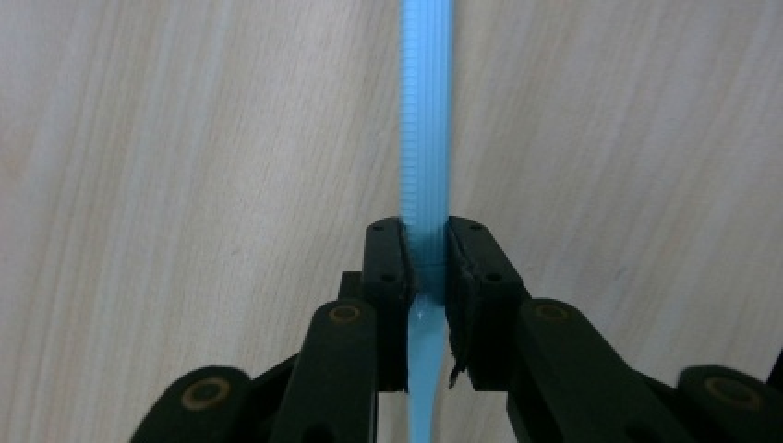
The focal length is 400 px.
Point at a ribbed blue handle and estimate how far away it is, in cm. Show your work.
Position in the image: (425, 139)
Edges: (401, 220), (445, 221)
Size in the image = √((445 − 401)² + (221 − 220)²) = 44 px
True size ≈ 1.0 cm
Distance from the camera = focal length × true size ÷ size in the image = 400 × 1.0 ÷ 44 = 9.1 cm
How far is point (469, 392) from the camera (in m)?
0.13
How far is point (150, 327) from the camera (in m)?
0.13
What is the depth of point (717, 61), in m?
0.11
